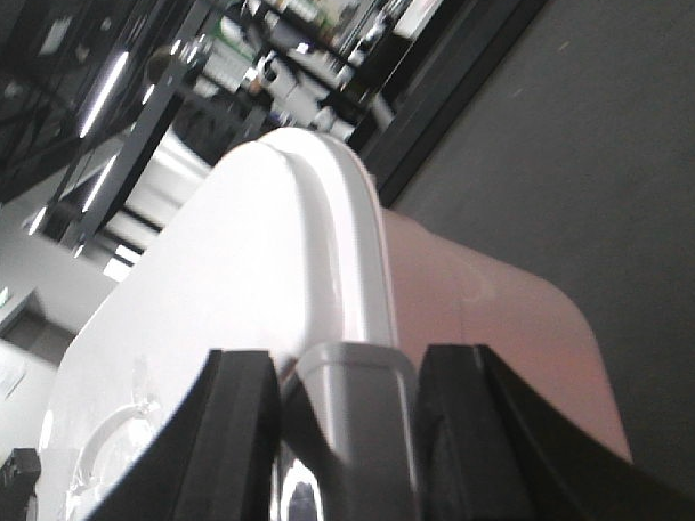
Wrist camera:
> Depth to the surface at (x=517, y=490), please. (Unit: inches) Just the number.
2.8
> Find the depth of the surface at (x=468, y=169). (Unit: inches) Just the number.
32.1
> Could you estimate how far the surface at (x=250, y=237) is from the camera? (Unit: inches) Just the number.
6.9
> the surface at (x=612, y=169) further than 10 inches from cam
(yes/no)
Yes
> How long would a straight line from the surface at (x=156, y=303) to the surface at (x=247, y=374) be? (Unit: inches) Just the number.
5.4
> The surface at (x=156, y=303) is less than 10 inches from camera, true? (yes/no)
Yes
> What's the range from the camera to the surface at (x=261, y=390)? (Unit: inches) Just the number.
3.6
